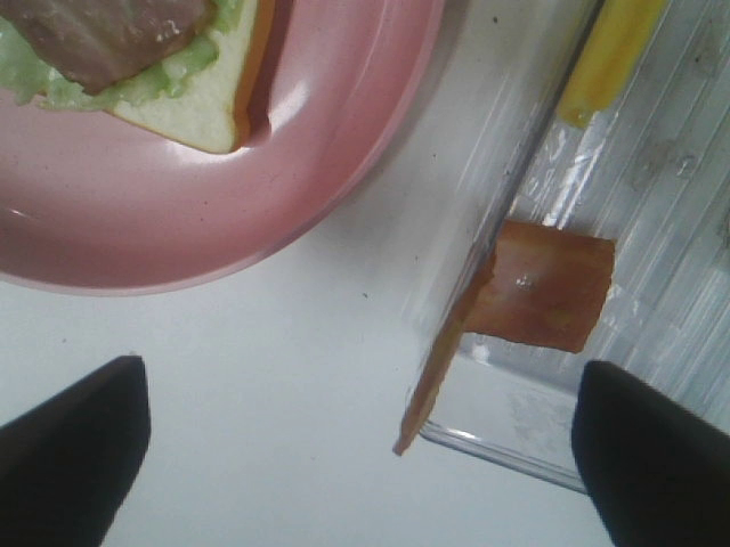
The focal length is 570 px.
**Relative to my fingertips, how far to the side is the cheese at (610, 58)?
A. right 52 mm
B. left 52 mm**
A

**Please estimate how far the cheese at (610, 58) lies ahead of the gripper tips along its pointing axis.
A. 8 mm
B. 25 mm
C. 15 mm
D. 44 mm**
B

